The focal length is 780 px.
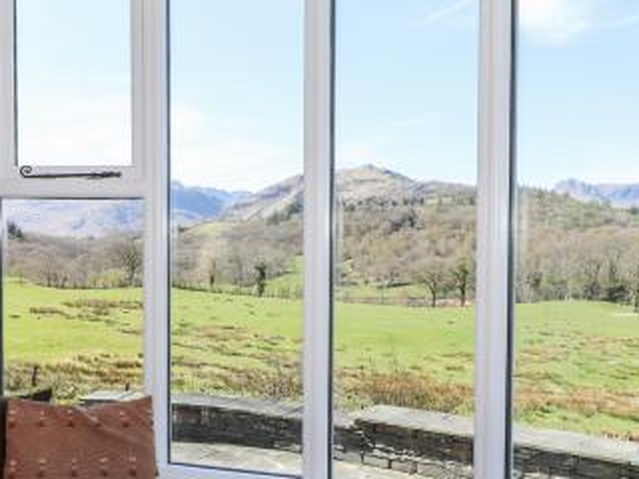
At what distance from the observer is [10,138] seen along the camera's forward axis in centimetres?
268

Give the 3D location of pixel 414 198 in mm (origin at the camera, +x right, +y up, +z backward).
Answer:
(272, 115, -2302)

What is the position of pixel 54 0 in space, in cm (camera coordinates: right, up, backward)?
(-93, 83, -272)

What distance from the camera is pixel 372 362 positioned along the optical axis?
2374mm

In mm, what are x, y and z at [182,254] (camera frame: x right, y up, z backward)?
(-476, -55, -2668)

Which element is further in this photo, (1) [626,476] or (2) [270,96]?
(2) [270,96]

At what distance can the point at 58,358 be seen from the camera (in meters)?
2.71

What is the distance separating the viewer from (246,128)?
2.61 m

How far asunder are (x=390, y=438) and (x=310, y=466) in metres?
0.29

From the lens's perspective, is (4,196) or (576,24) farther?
(4,196)

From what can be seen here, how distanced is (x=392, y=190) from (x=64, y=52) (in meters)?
1.27

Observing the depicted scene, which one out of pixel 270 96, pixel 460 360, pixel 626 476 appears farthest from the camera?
pixel 270 96

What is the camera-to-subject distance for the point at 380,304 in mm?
2356

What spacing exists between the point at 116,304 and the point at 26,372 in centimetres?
41

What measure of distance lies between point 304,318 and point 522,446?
78 cm

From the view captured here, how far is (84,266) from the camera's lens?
107 inches

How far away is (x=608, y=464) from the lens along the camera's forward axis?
1.85 metres

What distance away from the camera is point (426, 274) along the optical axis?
2.26 meters

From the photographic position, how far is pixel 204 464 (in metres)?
2.62

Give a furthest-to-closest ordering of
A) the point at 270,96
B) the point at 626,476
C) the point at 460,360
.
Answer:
the point at 270,96 > the point at 460,360 > the point at 626,476

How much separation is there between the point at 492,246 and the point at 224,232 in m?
0.95

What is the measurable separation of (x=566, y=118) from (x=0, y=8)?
75.2 inches

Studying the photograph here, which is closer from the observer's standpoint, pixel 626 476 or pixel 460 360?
pixel 626 476
